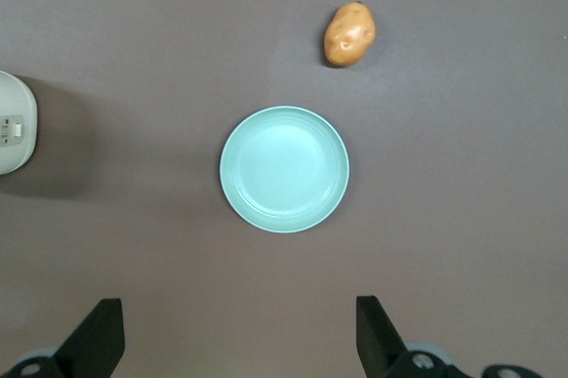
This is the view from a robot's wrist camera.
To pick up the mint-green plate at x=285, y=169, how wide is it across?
Roughly 19.8 cm.

